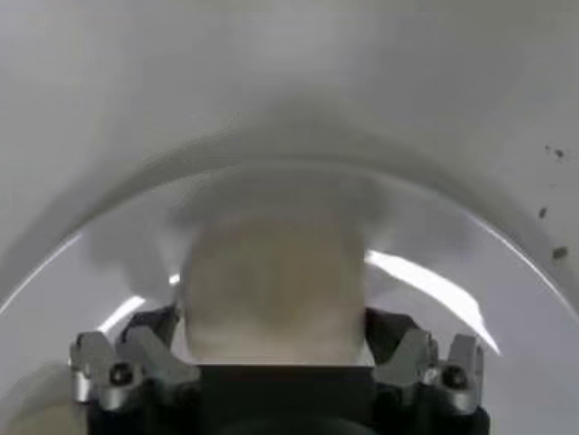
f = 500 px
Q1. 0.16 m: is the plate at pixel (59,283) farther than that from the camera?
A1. Yes.

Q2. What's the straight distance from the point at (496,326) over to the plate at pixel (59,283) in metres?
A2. A straight line from the point at (496,326) to the plate at pixel (59,283) would be 0.203 m long.

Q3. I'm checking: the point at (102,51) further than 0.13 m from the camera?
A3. Yes.

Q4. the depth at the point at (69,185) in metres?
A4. Seen from the camera, the point at (69,185) lies at a depth of 0.229 m.

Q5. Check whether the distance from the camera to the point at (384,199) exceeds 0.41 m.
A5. No.

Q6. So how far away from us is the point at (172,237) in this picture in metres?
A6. The point at (172,237) has a depth from the camera of 0.223 m.

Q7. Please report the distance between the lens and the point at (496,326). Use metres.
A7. Looking through the camera, the point at (496,326) is about 0.248 m away.

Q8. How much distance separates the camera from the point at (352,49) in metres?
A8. The estimated depth of the point at (352,49) from the camera is 0.248 m.

